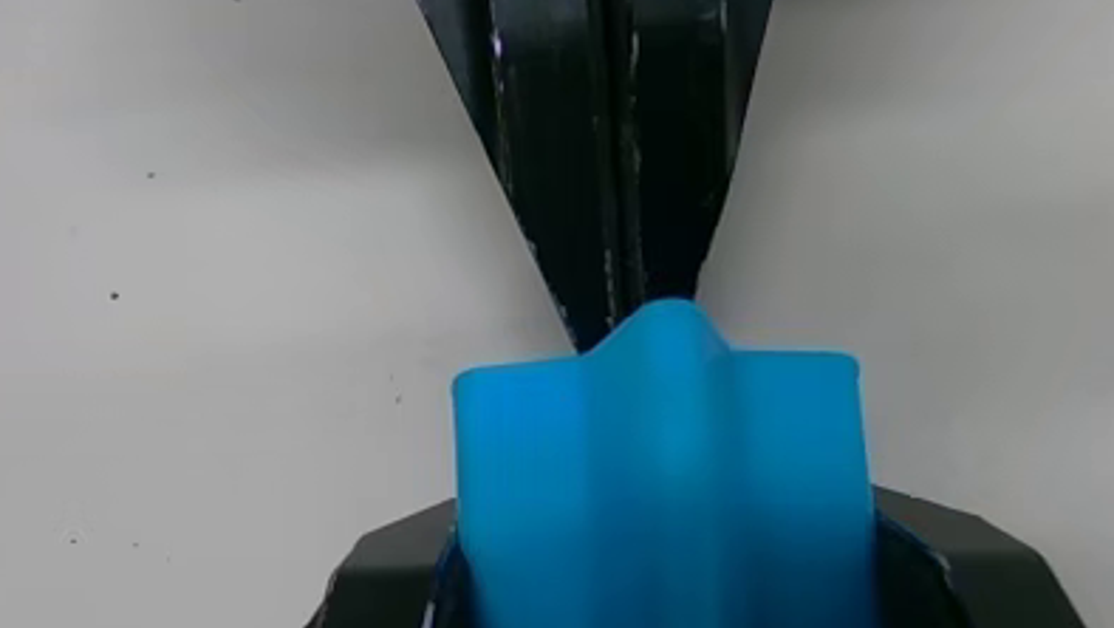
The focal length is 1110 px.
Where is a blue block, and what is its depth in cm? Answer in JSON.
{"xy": [668, 533], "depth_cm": 7.5}
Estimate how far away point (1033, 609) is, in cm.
7.0
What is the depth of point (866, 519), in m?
0.08
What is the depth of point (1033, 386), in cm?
10.9
